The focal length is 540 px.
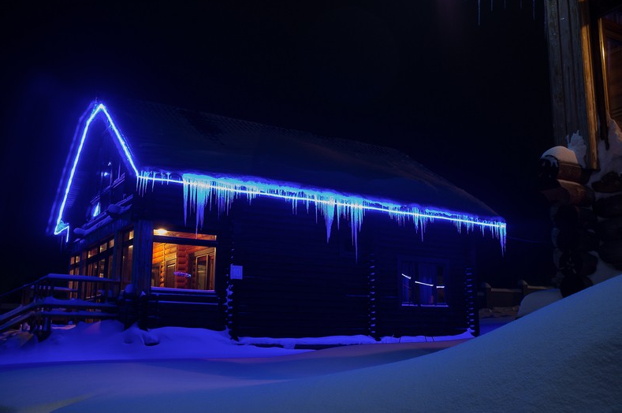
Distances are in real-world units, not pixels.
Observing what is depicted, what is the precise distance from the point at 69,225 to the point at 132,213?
24.6 ft

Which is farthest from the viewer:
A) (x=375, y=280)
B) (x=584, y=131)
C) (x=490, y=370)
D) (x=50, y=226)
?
(x=50, y=226)

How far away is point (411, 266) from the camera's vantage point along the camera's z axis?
52.0ft

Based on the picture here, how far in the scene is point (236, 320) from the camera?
1270 centimetres

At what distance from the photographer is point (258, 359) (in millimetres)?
10197

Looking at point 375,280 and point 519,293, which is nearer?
point 375,280

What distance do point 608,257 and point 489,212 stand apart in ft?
35.1

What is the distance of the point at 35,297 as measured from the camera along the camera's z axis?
458 inches

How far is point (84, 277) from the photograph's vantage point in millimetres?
12169

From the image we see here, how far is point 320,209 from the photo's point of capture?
14.3m

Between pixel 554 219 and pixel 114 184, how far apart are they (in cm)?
1116

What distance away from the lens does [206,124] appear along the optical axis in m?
16.2

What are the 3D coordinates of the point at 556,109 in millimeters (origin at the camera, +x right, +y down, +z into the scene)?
(3210, -1261, 6994)

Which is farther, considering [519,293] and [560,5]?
[519,293]

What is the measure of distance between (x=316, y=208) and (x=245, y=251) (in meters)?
2.22

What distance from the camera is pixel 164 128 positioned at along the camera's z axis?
46.5 feet

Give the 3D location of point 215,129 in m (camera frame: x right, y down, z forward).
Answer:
(-2.86, -2.31, 16.07)

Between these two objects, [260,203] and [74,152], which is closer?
[260,203]

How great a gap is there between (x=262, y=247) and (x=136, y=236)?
3.09 meters

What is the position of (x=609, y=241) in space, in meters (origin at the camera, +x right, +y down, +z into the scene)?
(3.49, 0.41, 6.26)

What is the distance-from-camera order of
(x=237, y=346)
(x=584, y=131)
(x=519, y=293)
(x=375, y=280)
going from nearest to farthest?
(x=584, y=131), (x=237, y=346), (x=375, y=280), (x=519, y=293)

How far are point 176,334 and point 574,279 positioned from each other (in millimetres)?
8314

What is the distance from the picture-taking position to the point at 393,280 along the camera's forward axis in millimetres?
15347
